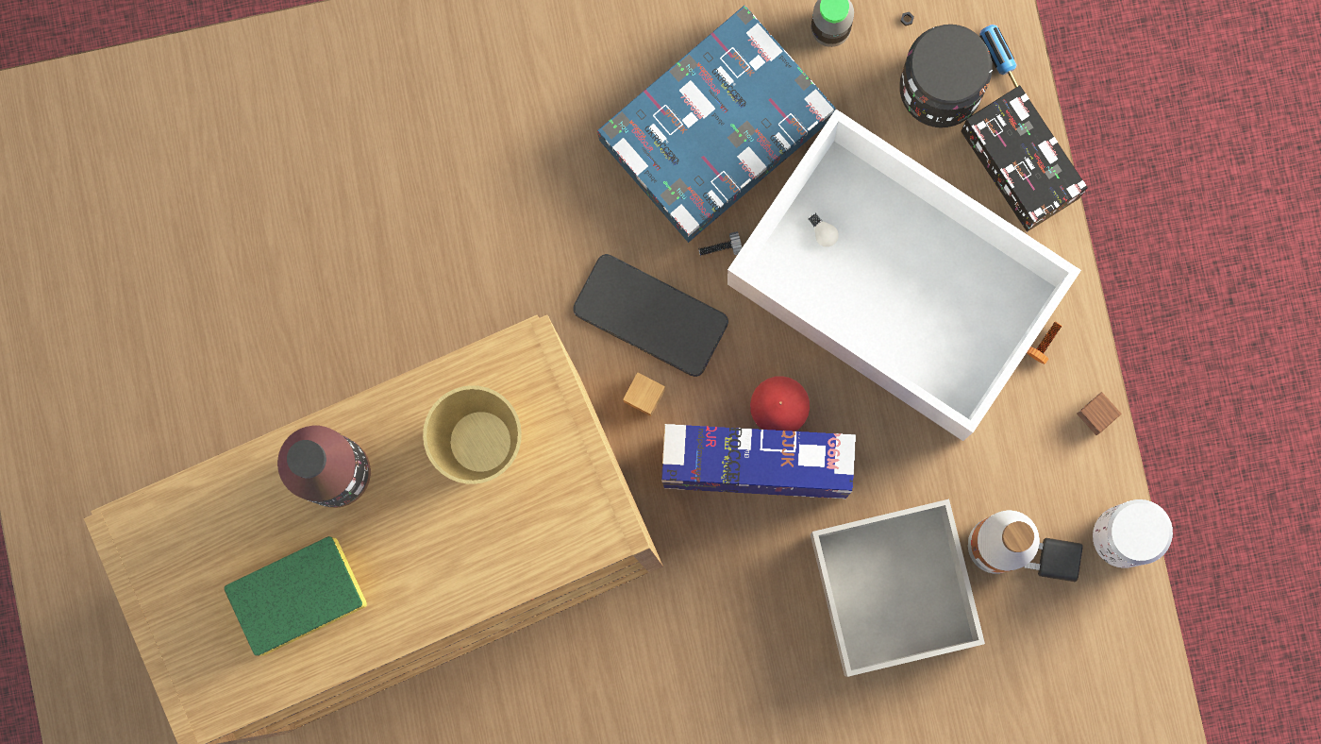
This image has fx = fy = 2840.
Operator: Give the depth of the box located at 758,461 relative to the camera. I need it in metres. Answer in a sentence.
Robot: The box located at 758,461 lies at roughly 2.86 m from the camera.
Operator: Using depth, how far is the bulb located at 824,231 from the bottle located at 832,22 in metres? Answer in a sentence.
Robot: The Euclidean distance from the bulb located at 824,231 to the bottle located at 832,22 measures 0.22 m.
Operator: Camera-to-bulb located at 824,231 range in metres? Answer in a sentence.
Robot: The bulb located at 824,231 lies at roughly 3.01 m from the camera.
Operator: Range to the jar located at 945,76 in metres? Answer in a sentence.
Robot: The range from the camera to the jar located at 945,76 is 2.92 m.
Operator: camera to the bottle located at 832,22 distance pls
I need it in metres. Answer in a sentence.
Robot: In camera coordinates, the bottle located at 832,22 has a depth of 2.96 m.
